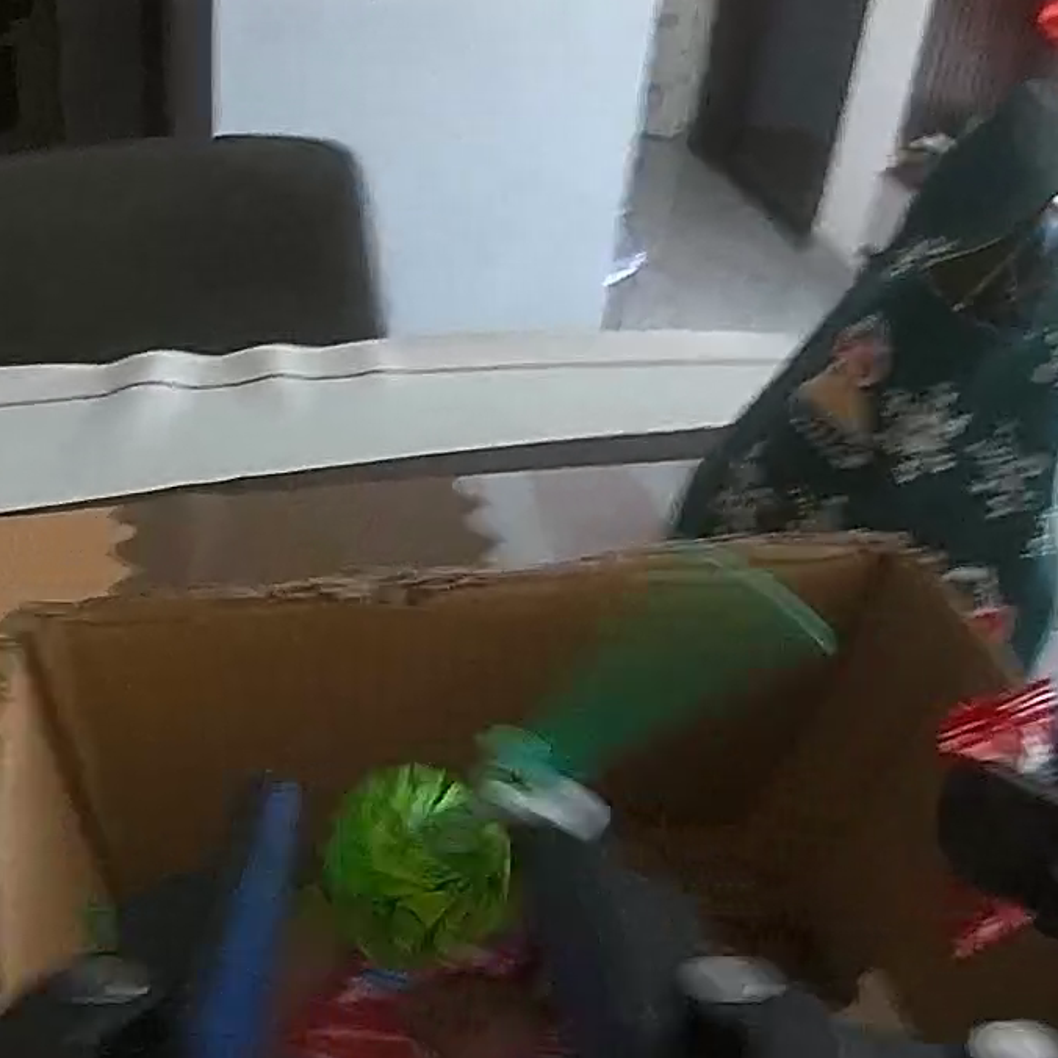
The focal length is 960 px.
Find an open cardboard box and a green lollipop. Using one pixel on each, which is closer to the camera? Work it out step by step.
Open cardboard box: pixel (423, 681), depth ≈ 22.5 cm
Green lollipop: pixel (418, 881), depth ≈ 10.5 cm
Compare the depths: 10.5 < 22.5
Closer: green lollipop
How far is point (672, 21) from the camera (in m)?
2.861
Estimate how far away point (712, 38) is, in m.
2.879
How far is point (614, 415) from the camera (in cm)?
53.8
